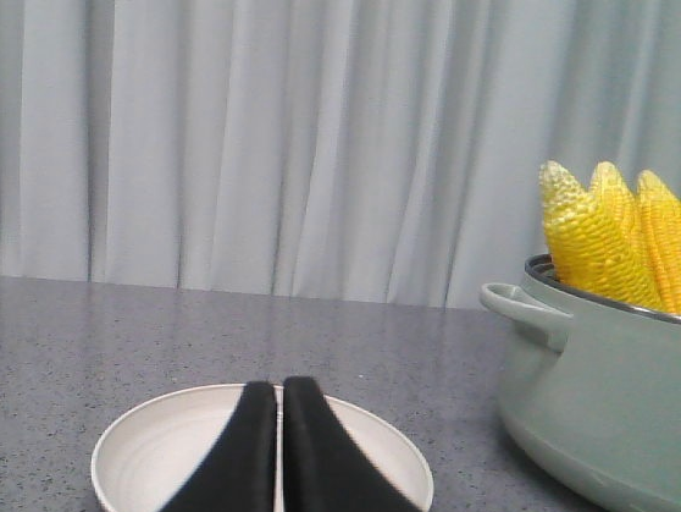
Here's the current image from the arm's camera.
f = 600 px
A crop window starts centred on the image; to move it farther from the corn, should it slide right or left?
left
In a left-to-right mirrored copy of this picture, which half holds the white plate located at (153, 446): left or right?
right
Scanning the photo from its right edge to its left, does the centre come before or after the pale green electric pot located at (590, 387)?
after
Suppose a grasp at the current spot misses the corn. Seen from the camera, which side of the empty grasp is the corn on, right or left?
right
